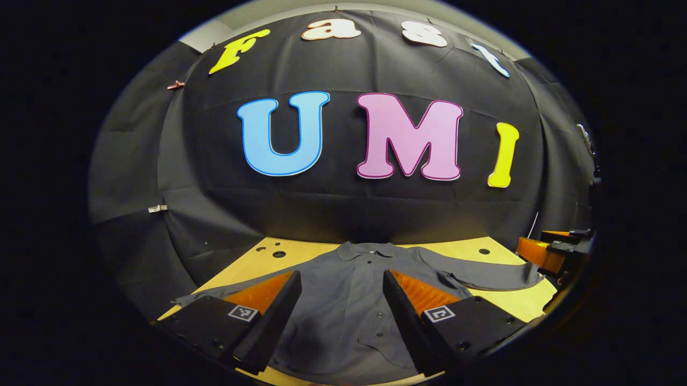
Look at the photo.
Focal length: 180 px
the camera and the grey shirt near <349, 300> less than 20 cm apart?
no

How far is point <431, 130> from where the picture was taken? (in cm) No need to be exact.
It's 43 cm away.

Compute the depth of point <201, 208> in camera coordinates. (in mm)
584 mm or so.

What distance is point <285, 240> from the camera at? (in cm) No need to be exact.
The depth is 71 cm.

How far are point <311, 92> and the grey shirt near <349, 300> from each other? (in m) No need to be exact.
About 0.68 m.

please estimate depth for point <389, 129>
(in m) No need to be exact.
Around 0.45 m.

